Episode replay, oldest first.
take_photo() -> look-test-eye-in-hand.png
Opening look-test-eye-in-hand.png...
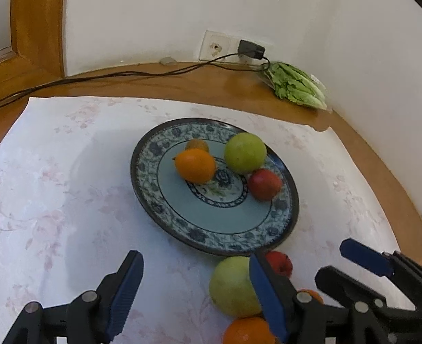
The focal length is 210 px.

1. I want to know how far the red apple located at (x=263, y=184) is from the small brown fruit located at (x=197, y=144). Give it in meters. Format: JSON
{"value_m": 0.076}
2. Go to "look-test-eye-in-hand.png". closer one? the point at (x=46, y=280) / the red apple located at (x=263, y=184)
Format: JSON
{"value": "point at (x=46, y=280)"}
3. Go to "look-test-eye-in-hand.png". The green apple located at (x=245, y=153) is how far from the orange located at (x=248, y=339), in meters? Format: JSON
{"value_m": 0.162}
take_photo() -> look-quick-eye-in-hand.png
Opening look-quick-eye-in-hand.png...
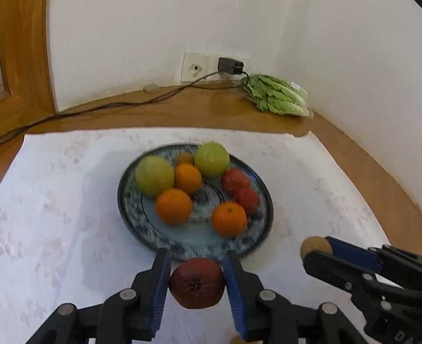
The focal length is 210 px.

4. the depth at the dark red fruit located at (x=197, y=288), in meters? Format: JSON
{"value_m": 0.093}
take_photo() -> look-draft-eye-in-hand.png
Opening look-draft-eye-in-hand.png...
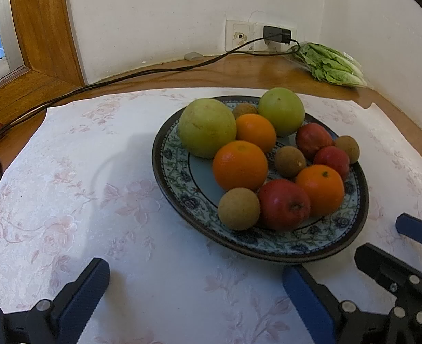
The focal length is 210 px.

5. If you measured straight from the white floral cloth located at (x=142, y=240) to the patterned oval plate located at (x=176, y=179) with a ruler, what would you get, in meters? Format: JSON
{"value_m": 0.046}
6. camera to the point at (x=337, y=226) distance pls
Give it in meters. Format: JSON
{"value_m": 0.119}
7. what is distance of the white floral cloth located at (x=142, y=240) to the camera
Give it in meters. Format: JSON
{"value_m": 0.116}
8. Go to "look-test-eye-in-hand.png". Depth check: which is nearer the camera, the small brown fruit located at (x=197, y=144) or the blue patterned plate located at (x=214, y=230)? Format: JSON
{"value": "blue patterned plate"}
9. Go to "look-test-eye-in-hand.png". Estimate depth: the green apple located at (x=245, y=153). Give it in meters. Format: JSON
{"value_m": 0.206}
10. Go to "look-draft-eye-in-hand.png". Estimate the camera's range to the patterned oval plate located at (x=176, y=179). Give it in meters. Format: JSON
{"value_m": 0.139}
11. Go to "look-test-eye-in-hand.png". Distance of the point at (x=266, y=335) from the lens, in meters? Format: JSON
{"value_m": 0.102}
